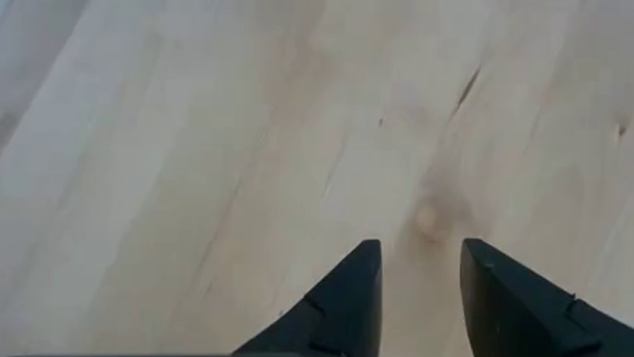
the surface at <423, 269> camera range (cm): 24.7
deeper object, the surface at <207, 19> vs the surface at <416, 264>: surface at <207, 19>
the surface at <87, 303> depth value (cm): 27.3
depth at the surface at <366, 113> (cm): 27.0
